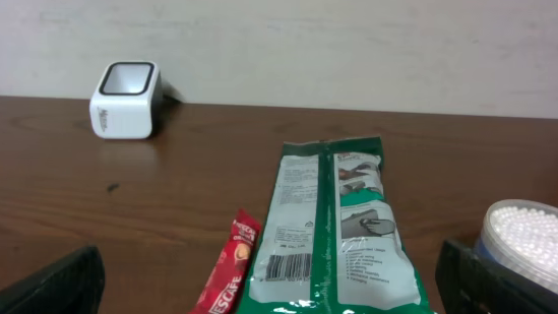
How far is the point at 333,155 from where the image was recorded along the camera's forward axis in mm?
439

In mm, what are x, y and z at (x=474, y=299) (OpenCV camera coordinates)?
(46, 33, 79)

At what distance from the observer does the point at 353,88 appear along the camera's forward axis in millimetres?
608

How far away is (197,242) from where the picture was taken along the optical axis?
0.326 metres

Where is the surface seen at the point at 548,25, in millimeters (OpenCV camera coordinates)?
(438, -214, 549)

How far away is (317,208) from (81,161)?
12.87 inches

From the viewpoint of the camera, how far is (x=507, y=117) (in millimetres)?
631

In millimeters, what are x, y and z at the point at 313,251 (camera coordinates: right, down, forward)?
(29, 81, 284)

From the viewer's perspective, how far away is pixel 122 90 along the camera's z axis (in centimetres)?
48.3

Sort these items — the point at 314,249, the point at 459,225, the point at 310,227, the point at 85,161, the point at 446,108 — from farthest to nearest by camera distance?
the point at 446,108
the point at 85,161
the point at 459,225
the point at 310,227
the point at 314,249

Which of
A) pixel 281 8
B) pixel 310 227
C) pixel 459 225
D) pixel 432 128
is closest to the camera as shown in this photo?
pixel 310 227

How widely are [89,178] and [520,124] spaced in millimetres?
708

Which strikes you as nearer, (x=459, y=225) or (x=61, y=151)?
(x=459, y=225)

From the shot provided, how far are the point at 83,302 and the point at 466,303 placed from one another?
0.324ft

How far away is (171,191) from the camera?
1.284 feet

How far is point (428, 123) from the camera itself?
0.593 metres

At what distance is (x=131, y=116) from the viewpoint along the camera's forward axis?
0.473 m

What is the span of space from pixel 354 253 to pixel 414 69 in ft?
1.415

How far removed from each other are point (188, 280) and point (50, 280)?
22.8 centimetres

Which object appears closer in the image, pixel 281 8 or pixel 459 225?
pixel 459 225

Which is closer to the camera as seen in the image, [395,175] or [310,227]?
[310,227]

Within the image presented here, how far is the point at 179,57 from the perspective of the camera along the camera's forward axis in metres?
0.580

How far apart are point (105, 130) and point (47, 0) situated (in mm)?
266
